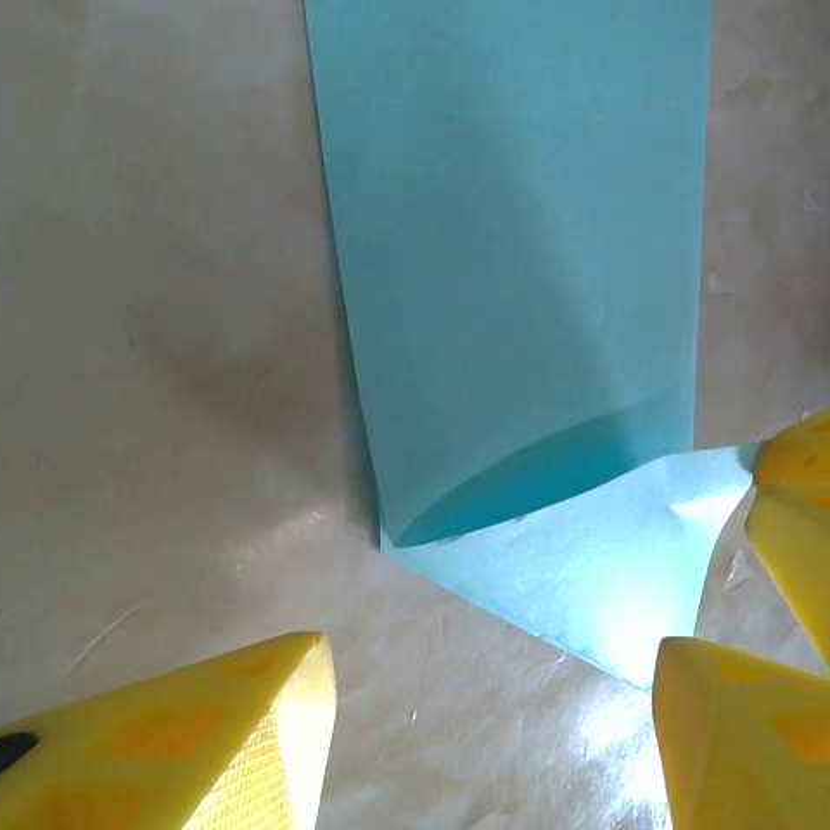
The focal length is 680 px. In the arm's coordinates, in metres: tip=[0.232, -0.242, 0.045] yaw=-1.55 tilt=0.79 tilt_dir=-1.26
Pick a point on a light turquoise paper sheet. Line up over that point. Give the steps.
Light turquoise paper sheet: pixel (512, 142)
Where the gripper would land: (358, 584)
Error right in the image ≈ 0.034 m
Error up in the image ≈ 0.074 m
Image right, in the arm's axes = (cos(yaw), sin(yaw)) = (cos(-1.55), sin(-1.55)) = (0.021, -1.000)
Image up, in the arm's axes = (-sin(yaw), cos(yaw)) = (1.000, 0.021)
Move = error right × image right + error up × image up = 0.034 × (0.021, -1.000) + 0.074 × (1.000, 0.021) = (0.075, -0.032) m
Goal = tip + move = (0.232, -0.242) + (0.075, -0.032) = (0.307, -0.274) m
Distance to move = √(0.075² + (-0.032)²) = 0.082 m
Lined up before the move (within 0.02 m)? 0.082 ≥ 0.02, so no
